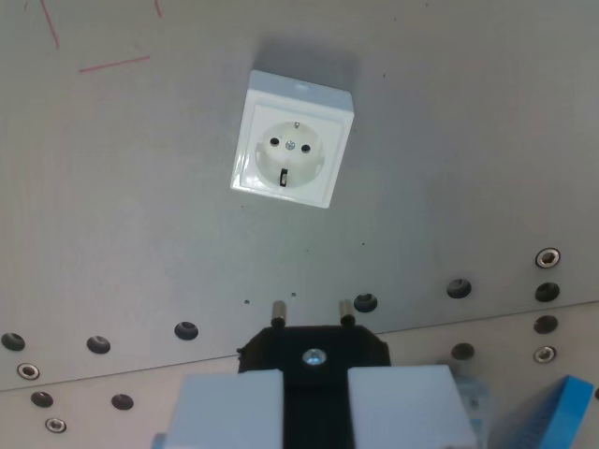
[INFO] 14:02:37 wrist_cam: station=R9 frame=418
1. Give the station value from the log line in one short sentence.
The station value is R9.
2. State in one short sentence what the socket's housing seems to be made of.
It seems to be made of plastic.
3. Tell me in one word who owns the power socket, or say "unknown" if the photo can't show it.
Unknown
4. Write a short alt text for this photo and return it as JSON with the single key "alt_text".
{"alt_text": "A robot gripper pointing towards a white power socket on a grey surface with rows of holes."}
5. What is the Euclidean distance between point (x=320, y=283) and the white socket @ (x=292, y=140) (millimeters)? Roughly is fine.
131
